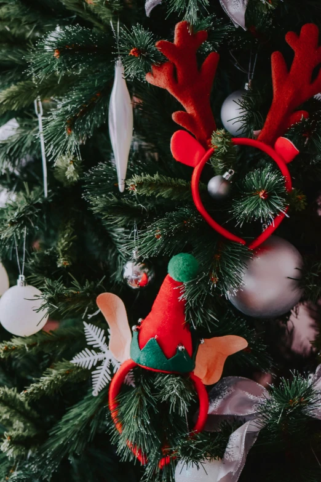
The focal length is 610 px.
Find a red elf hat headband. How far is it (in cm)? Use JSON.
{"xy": [165, 343], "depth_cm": 76.0}
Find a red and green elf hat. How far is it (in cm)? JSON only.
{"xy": [167, 323], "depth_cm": 76.4}
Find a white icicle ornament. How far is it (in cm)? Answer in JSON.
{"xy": [120, 124], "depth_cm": 76.9}
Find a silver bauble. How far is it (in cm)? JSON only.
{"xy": [270, 280], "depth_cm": 78.2}
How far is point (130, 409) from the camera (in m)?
0.785
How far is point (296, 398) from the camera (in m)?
0.719
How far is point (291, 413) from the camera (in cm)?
72.9
